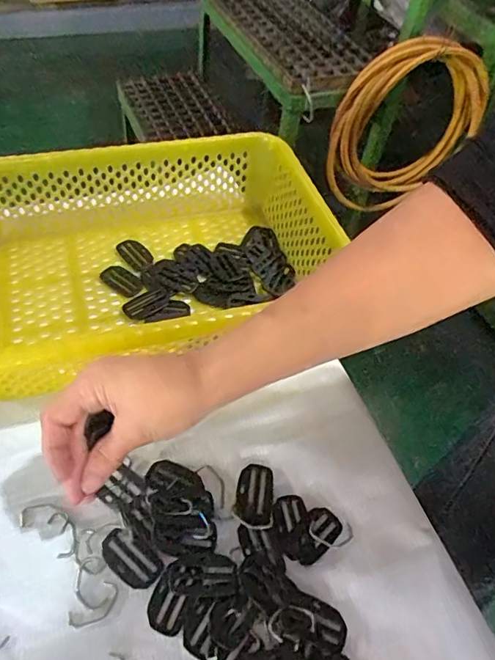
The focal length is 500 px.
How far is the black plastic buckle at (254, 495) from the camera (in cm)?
38.5
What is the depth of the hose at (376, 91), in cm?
113.1
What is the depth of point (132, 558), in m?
0.346
